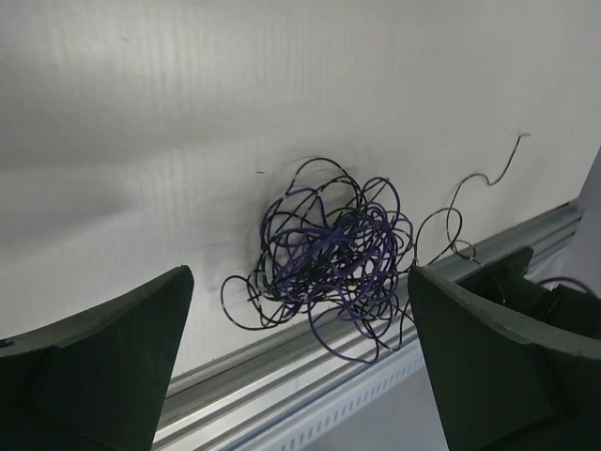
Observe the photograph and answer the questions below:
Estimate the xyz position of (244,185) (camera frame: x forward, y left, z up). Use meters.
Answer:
(0.210, 0.026, 0.028)

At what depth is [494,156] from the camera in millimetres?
363

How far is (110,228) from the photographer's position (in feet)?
0.58

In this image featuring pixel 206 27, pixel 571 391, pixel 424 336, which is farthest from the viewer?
pixel 206 27

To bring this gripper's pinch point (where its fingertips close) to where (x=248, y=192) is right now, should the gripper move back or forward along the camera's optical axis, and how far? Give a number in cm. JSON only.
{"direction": "forward", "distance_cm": 6.4}

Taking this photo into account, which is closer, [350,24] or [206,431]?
[350,24]

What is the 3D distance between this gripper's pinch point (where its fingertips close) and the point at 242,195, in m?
0.08

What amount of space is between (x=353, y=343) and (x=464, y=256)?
174 millimetres

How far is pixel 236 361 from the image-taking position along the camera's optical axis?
0.27m

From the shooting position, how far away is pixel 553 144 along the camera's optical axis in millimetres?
442

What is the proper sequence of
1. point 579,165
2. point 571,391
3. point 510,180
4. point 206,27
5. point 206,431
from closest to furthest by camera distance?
point 571,391 < point 206,27 < point 206,431 < point 510,180 < point 579,165

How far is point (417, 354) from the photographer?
1.477 feet

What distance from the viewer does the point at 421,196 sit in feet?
1.04

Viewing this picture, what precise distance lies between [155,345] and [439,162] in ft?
0.92

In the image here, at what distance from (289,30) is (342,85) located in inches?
1.90

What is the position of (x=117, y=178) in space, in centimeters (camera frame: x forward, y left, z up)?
(17.0, 7.9, 2.6)

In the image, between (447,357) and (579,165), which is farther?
(579,165)

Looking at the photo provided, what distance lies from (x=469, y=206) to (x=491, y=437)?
1.089 feet

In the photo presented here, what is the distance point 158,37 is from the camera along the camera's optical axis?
0.16 metres

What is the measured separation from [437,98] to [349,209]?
0.11m

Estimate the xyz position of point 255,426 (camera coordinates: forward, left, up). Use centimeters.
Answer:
(31.2, 2.8, -16.3)

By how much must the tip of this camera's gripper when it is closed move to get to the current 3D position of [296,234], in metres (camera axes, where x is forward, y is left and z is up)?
(0.095, -0.006, 0.017)

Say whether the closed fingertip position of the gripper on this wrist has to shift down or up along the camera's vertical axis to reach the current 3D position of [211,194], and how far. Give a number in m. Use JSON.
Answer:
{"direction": "up", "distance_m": 0.039}

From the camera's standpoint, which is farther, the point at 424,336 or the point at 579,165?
the point at 579,165

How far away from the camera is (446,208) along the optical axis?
0.35 m

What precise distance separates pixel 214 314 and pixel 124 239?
79 mm

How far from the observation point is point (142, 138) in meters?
0.17
